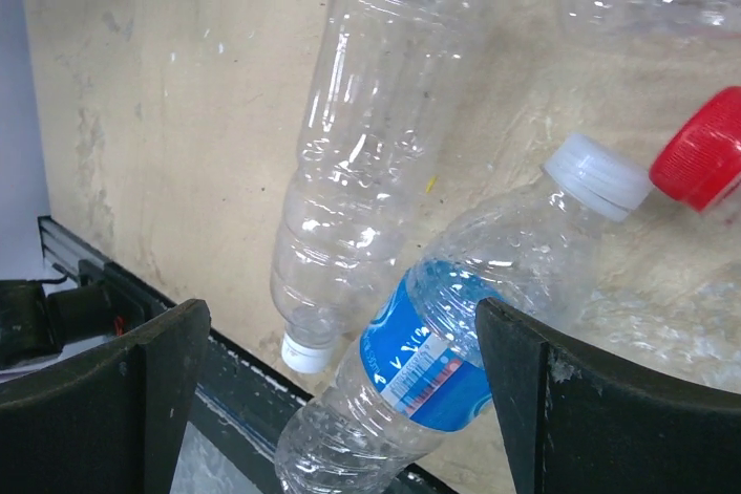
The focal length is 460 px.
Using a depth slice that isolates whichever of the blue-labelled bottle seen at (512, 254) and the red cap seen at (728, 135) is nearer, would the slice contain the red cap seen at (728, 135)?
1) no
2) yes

2) yes

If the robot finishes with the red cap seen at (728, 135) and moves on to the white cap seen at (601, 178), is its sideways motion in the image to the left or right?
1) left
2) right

1) left

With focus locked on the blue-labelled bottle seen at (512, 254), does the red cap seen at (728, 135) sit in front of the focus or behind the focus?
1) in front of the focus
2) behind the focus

1) in front of the focus

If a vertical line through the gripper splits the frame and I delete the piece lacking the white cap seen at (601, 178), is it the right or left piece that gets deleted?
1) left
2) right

1) left

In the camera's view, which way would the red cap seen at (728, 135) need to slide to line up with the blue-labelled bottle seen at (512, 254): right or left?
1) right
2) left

2) left

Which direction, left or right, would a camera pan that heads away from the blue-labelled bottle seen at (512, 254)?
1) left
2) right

1) left

